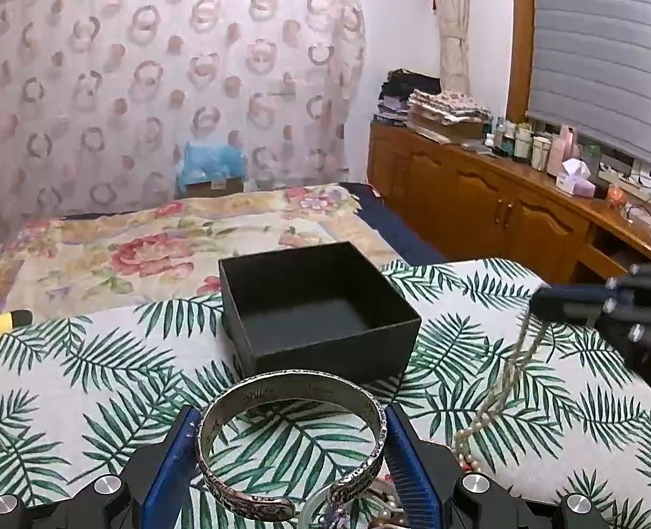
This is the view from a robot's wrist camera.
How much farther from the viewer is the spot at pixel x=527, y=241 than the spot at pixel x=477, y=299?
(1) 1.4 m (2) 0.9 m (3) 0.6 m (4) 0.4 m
2
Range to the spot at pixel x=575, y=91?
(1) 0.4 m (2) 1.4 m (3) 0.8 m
2
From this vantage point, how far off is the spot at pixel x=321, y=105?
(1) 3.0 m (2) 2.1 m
2
